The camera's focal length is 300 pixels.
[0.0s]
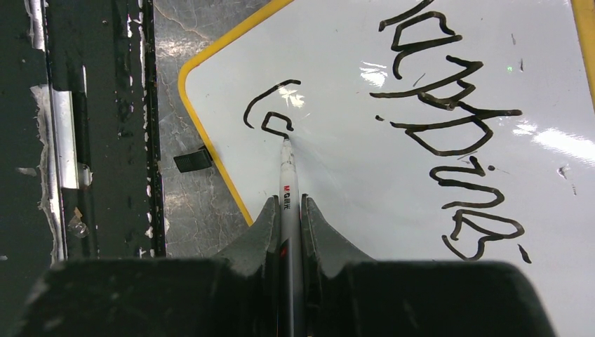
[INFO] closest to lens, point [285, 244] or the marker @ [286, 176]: Point [285, 244]
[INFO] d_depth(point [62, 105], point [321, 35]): 5 cm
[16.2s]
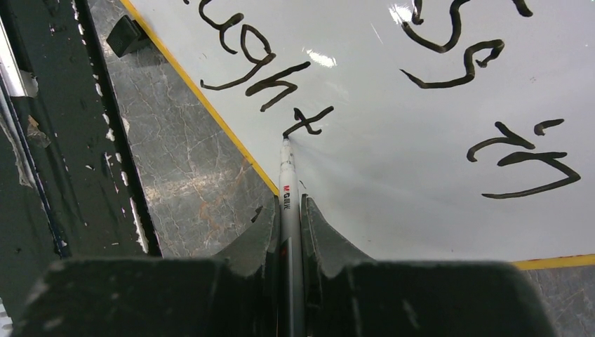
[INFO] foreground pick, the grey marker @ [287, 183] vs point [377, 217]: The grey marker @ [287, 183]
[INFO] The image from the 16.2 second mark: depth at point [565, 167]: 13 cm
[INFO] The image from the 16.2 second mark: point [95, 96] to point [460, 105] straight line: 23 cm
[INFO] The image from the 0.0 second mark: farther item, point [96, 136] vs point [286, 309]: Point [96, 136]
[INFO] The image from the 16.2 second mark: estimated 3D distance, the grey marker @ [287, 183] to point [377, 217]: 7 cm
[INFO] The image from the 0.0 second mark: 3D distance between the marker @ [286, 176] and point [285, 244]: 5 cm
